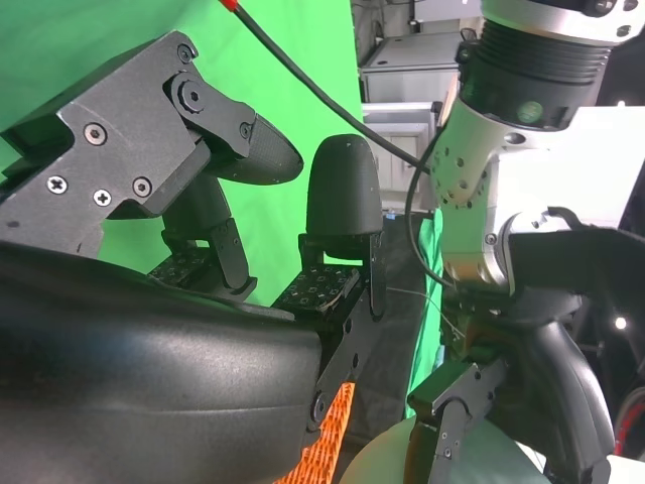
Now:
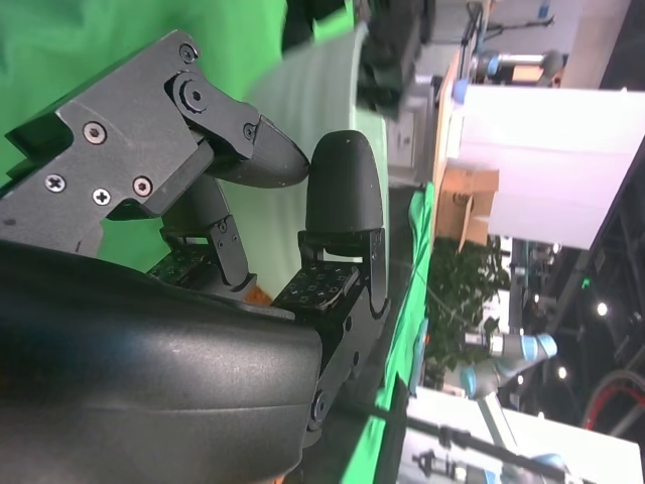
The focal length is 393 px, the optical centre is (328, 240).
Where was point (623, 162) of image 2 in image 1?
[629, 176]
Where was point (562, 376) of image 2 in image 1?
hidden
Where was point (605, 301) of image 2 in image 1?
[623, 316]
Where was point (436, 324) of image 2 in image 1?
[451, 346]
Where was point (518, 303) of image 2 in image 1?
hidden
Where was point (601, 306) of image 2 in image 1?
[619, 320]
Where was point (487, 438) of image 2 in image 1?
hidden
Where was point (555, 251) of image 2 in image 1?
hidden
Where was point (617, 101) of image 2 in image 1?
[617, 116]
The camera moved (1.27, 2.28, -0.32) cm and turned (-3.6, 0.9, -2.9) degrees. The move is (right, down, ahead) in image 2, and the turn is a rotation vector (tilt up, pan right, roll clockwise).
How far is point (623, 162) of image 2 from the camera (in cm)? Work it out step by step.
Match in image 1: (629, 176)
Lens distortion: small
Corrected for the turn = (629, 176) rotated by (3.6, -0.9, 2.9) degrees = (626, 167)
Shift in y = 167 - 162 = 5 px, too small to triangulate
Depth ~ 216.5 cm
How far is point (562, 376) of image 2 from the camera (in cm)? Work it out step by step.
Match in image 1: hidden, so can't triangulate
Depth ~ 555.0 cm
